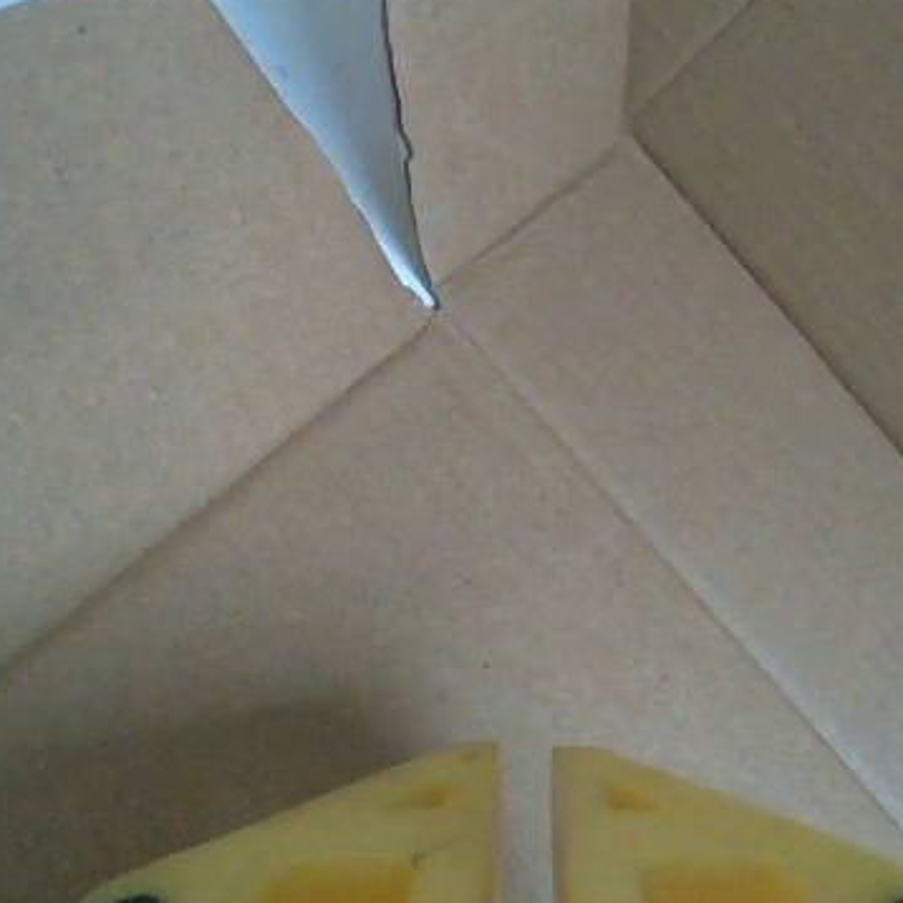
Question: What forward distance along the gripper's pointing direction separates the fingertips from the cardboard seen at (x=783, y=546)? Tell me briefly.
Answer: 52 millimetres ahead.

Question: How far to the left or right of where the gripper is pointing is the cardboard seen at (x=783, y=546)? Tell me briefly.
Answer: Looks like 38 millimetres to the right.

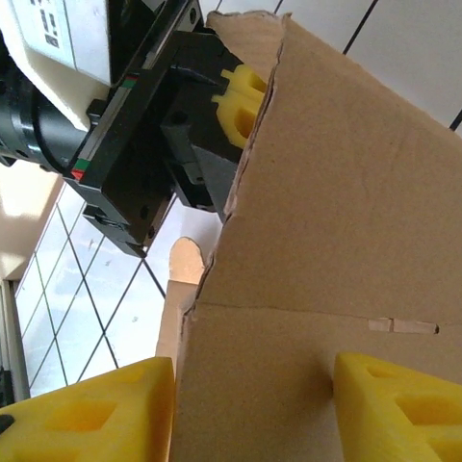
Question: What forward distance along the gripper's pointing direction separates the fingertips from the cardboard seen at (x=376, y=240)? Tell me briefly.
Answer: 23 millimetres ahead.

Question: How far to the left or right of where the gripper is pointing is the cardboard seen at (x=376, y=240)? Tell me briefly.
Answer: Looks like 33 millimetres to the right.

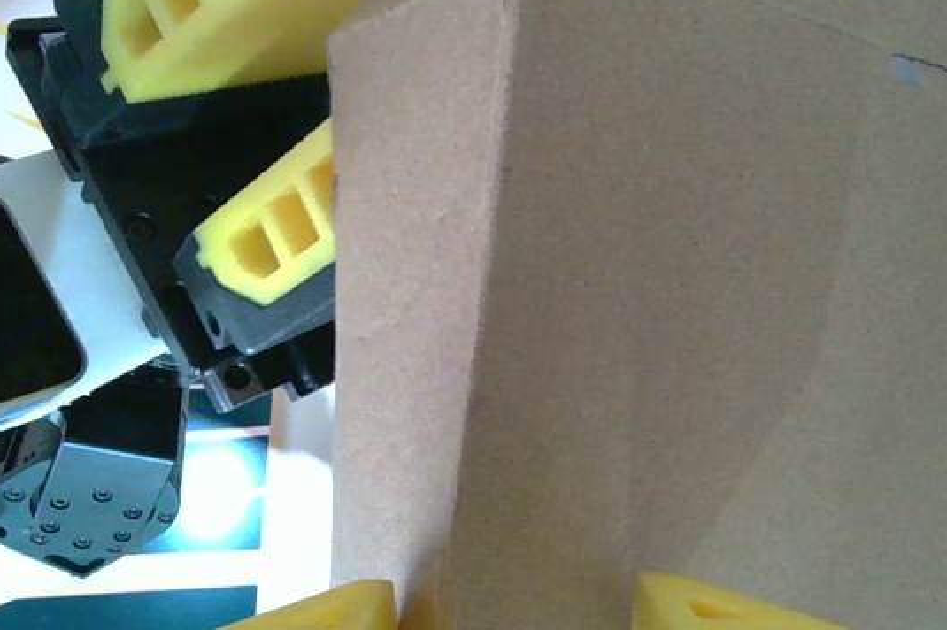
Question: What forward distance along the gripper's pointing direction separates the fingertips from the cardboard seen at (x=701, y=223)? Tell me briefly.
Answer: 22 millimetres ahead.

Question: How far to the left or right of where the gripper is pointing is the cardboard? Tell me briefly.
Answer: Looks like 24 millimetres to the right.

